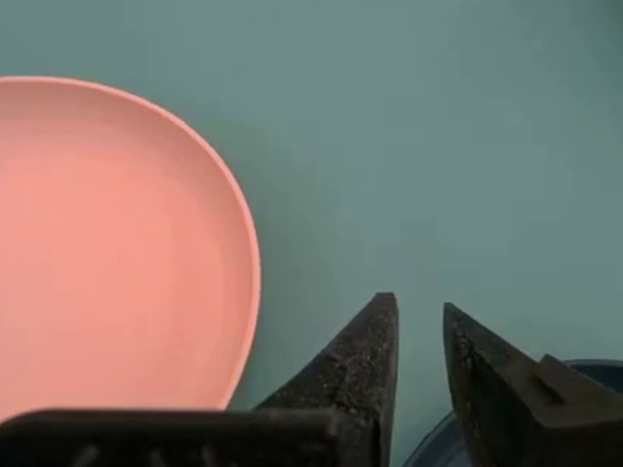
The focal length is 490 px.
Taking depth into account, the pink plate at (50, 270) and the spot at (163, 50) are 13.0 cm apart.
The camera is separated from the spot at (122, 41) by 26.9 cm.
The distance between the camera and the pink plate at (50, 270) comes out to 21.0 cm.
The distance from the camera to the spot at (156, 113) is 21.7 cm.
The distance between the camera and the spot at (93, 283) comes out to 20.8 cm.
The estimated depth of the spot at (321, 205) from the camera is 23.1 cm.
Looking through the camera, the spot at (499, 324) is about 20.9 cm away.
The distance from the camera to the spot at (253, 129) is 24.8 cm.
